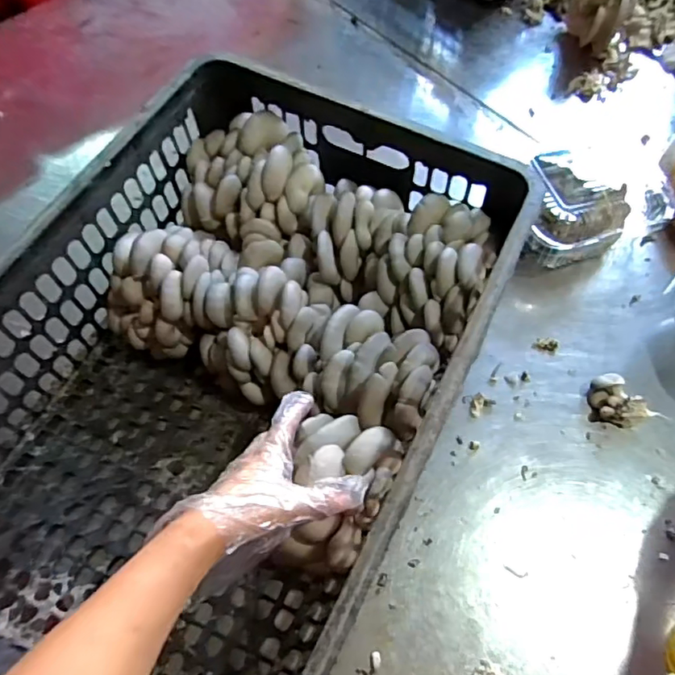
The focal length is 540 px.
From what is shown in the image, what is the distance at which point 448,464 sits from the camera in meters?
0.55

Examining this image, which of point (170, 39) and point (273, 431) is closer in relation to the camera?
point (273, 431)

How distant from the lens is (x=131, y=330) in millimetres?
581

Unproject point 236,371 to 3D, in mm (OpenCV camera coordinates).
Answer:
(-97, 38, 548)

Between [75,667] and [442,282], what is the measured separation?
1.361 ft

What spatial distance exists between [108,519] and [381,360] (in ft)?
1.01

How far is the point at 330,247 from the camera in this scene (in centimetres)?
57.0

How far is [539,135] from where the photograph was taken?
30.62 inches

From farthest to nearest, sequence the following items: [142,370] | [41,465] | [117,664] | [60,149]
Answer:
[60,149], [142,370], [41,465], [117,664]

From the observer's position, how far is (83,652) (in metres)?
0.30

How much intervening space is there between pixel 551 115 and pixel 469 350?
529 millimetres

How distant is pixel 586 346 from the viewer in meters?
0.62

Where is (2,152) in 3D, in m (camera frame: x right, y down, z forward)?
(-0.425, -0.229, 0.774)

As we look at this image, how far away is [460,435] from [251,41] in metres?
0.67

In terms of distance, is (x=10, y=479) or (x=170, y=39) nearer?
(x=10, y=479)

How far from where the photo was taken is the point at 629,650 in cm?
45.7

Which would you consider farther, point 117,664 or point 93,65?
point 93,65

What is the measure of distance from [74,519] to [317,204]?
0.40m

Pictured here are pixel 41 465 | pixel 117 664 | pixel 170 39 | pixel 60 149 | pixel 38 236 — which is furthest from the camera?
pixel 170 39

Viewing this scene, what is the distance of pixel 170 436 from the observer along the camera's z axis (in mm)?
577

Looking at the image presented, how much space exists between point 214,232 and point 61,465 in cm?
29.0

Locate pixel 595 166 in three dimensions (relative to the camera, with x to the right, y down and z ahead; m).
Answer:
(0.350, -0.225, 0.725)

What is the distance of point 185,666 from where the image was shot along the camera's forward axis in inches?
18.52
